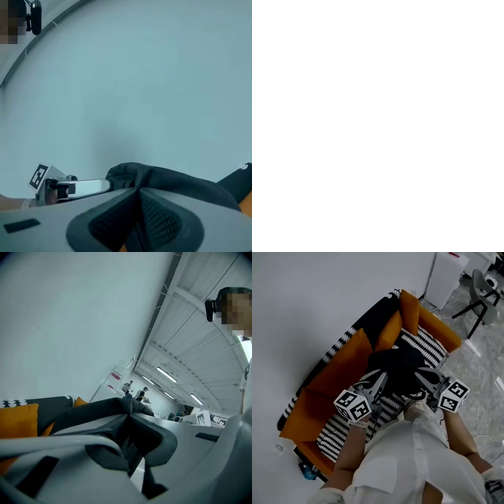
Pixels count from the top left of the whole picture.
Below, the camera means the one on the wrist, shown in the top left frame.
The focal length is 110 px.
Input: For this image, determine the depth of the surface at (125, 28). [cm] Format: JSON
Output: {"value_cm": 72.2}
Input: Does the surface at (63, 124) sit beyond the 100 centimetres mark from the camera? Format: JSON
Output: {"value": false}
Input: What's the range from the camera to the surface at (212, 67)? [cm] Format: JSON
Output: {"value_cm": 50.7}
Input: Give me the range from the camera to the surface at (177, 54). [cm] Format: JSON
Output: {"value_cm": 58.2}
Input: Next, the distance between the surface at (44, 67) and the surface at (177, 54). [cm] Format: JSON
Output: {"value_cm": 123.1}
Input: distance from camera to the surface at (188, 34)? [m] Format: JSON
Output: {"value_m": 0.567}
